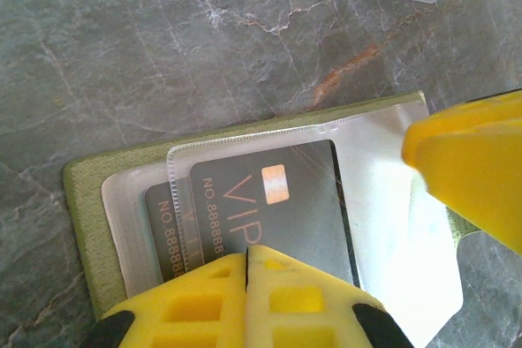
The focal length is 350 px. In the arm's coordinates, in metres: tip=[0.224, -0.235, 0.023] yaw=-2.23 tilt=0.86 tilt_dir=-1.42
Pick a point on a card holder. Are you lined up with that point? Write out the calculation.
Card holder: at (85, 191)
Where the gripper would land if lowered vertically: (222, 258)
Error right in the picture ≈ -0.039 m
Error up in the picture ≈ 0.021 m
Picture right, in the arm's axes = (cos(yaw), sin(yaw)) = (cos(-2.23), sin(-2.23)) = (-0.612, -0.790)
Picture up, in the arm's axes = (-sin(yaw), cos(yaw)) = (0.790, -0.612)
Move = error right * picture right + error up * picture up = -0.039 * (-0.612, -0.790) + 0.021 * (0.790, -0.612) = (0.040, 0.018) m
New position = tip + move = (0.224, -0.235) + (0.040, 0.018) = (0.264, -0.217) m
Length of the move = sqrt(0.040^2 + 0.018^2) = 0.044 m
Lined up (within 0.02 m)? 0.044 >= 0.02, so no
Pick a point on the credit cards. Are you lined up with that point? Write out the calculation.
Credit cards: at (270, 208)
Where the gripper would land if lowered vertically: (222, 258)
Error right in the picture ≈ 0.010 m
Error up in the picture ≈ 0.015 m
Picture right, in the arm's axes = (cos(yaw), sin(yaw)) = (cos(-2.23), sin(-2.23)) = (-0.612, -0.790)
Picture up, in the arm's axes = (-sin(yaw), cos(yaw)) = (0.790, -0.612)
Move = error right * picture right + error up * picture up = 0.010 * (-0.612, -0.790) + 0.015 * (0.790, -0.612) = (0.006, -0.017) m
New position = tip + move = (0.224, -0.235) + (0.006, -0.017) = (0.230, -0.252) m
Length of the move = sqrt(0.006^2 + (-0.017)^2) = 0.018 m
Lined up (within 0.02 m)? 0.018 < 0.02, so yes
